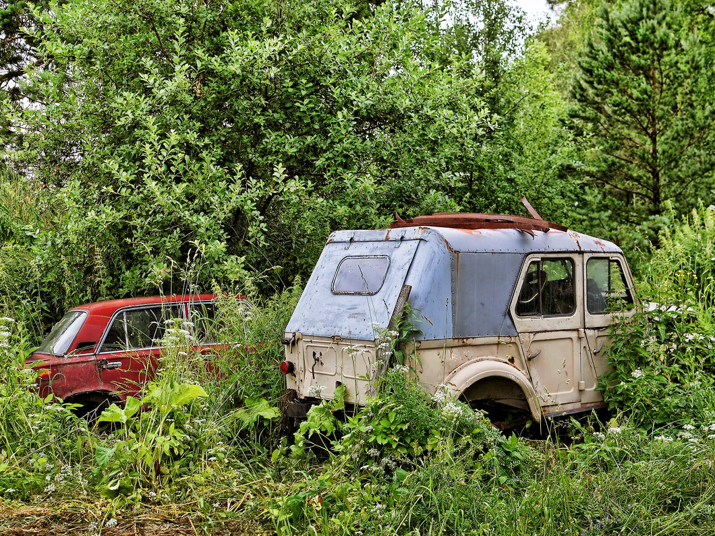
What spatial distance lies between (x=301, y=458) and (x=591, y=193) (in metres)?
12.5

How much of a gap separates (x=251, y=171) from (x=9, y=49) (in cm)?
721

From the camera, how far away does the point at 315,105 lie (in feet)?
29.5

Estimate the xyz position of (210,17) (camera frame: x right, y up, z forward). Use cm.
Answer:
(-204, 348, 897)

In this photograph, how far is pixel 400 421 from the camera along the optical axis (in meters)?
4.56

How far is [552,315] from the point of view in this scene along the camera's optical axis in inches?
238

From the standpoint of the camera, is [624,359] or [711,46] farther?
[711,46]

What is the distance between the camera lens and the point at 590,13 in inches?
1018

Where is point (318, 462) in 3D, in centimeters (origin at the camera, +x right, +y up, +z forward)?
(-32, -156, 521)

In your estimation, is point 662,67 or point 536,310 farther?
point 662,67

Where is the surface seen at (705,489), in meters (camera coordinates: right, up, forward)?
(2.24, -1.42, 4.19)

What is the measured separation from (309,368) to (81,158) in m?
5.32

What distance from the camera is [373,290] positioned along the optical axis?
5587mm

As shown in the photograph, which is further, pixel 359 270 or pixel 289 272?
pixel 289 272

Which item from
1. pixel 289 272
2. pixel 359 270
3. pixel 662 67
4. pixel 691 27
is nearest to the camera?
pixel 359 270

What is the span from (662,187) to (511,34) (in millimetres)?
5230

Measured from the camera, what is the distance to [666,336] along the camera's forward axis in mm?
6224

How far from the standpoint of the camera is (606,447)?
4705 millimetres

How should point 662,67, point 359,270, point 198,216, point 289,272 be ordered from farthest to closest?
point 662,67, point 289,272, point 198,216, point 359,270

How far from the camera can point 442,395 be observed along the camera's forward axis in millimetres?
4611

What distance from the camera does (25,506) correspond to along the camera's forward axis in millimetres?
4140

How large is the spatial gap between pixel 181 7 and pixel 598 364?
22.8 feet

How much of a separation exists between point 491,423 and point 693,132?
1305 centimetres
